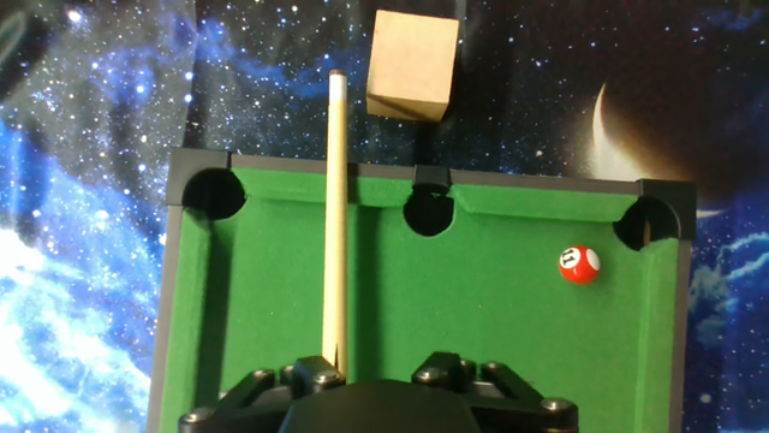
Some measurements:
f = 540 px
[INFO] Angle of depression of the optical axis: 87 deg
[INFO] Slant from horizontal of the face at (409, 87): 2 deg
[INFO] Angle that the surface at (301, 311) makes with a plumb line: 90 deg
